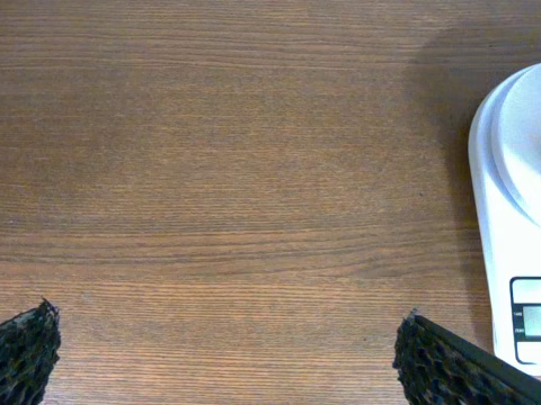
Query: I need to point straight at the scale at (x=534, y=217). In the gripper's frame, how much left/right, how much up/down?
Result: 0.201 meters to the right, 0.043 meters down
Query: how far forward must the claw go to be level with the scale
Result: Roughly 0.142 meters
